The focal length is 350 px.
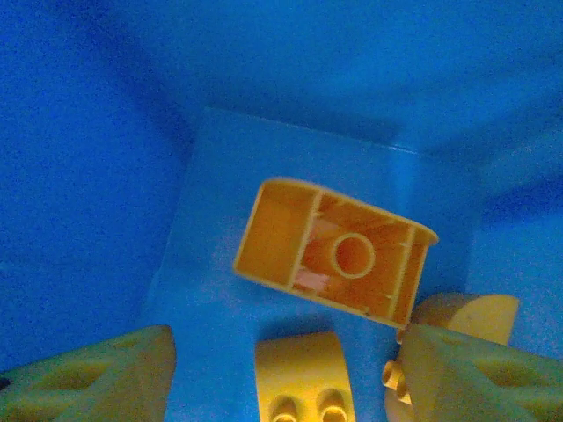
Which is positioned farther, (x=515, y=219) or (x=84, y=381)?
(x=515, y=219)

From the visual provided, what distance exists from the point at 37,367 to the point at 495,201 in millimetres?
145

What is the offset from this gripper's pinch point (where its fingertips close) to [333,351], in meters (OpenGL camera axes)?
(0.017, -0.014, -0.028)

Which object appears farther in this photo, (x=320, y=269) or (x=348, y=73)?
(x=320, y=269)

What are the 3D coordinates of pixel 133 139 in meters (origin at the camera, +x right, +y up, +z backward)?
(-0.048, 0.024, -0.110)

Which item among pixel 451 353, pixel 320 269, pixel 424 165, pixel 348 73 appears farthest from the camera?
pixel 424 165

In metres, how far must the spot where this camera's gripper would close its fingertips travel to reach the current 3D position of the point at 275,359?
0.031

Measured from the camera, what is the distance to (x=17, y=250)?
74mm

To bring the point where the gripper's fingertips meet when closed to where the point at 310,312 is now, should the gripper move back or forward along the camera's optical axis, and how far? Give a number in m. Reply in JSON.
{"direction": "forward", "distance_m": 0.043}

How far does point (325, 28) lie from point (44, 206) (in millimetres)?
80

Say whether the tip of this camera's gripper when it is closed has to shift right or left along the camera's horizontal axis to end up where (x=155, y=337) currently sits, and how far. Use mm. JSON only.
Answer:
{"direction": "left", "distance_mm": 32}

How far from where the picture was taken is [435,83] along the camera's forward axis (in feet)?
0.318

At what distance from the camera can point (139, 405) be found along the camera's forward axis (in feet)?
0.236

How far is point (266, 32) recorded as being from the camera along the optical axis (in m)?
0.094

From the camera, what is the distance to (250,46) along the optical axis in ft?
0.333

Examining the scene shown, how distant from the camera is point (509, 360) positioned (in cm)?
7.0

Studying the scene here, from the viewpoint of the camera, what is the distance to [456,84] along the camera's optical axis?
96 millimetres

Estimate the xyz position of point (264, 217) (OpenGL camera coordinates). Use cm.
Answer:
(-0.7, -0.1, -12.9)

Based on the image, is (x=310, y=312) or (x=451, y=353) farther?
(x=310, y=312)

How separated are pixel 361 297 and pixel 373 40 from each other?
0.082 metres

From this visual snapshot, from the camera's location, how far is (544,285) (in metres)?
0.100

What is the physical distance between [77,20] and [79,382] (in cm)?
7.9

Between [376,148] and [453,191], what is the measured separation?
0.119 feet

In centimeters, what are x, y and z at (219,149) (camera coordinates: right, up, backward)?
(-2.7, 2.8, -14.6)

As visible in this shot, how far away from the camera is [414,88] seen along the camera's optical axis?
4.00 inches

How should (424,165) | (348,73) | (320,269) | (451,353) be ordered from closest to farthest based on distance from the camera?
(451,353), (348,73), (320,269), (424,165)

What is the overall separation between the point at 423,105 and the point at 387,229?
0.041 meters
